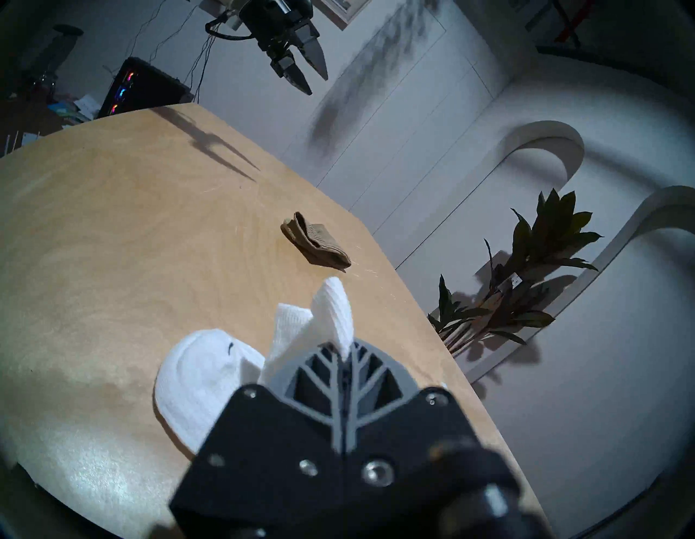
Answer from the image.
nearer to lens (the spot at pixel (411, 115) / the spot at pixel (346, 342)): spot at pixel (346, 342)
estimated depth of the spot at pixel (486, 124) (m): 2.2
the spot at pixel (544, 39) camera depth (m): 1.9
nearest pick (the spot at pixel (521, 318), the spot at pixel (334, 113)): spot at pixel (521, 318)
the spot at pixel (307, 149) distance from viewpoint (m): 2.2
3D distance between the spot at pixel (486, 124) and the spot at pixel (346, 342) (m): 2.9
